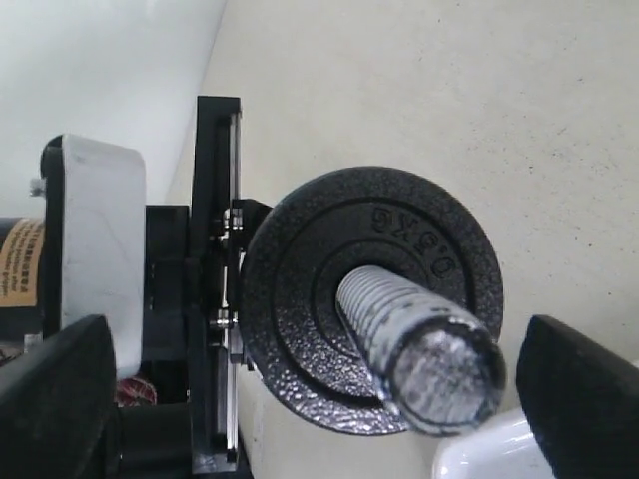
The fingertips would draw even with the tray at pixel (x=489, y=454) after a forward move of 4.3 inches.
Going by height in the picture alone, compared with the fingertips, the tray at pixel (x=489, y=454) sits lower.
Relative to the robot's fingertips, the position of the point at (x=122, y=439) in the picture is lower.
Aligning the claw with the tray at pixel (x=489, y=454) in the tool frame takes 3.8 inches right and 5.8 inches down.
